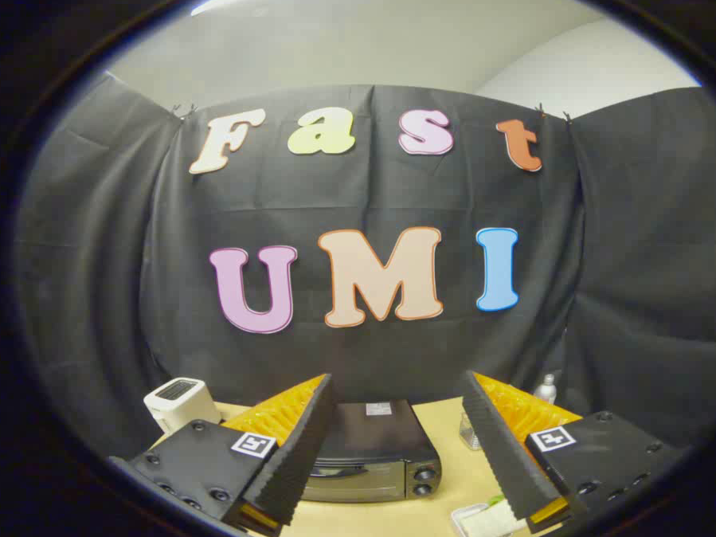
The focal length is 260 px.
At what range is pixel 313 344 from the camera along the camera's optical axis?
0.763 metres

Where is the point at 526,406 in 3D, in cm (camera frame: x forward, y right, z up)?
(8.1, 7.1, -7.0)

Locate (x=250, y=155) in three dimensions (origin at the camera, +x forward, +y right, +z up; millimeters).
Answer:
(777, -391, 443)

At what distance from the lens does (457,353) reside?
0.777 m

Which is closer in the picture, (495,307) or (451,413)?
(451,413)

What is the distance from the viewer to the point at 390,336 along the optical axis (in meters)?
0.769

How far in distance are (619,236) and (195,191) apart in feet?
5.112

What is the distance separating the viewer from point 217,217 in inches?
29.95

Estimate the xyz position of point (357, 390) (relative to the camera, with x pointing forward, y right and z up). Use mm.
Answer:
(763, -17, -448)

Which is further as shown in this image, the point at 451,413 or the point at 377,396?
the point at 377,396

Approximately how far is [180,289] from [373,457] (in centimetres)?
81.2

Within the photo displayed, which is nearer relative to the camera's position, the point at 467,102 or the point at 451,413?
the point at 451,413

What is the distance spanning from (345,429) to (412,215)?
67.6 cm

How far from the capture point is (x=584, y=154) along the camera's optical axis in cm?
72.7

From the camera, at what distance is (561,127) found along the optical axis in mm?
784

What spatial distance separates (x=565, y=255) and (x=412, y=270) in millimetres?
658

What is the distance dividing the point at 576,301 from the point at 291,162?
1243mm

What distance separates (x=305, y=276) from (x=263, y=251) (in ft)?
0.520

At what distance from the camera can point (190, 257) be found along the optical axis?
751 mm

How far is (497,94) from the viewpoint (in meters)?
1.148

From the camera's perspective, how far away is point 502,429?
0.069m
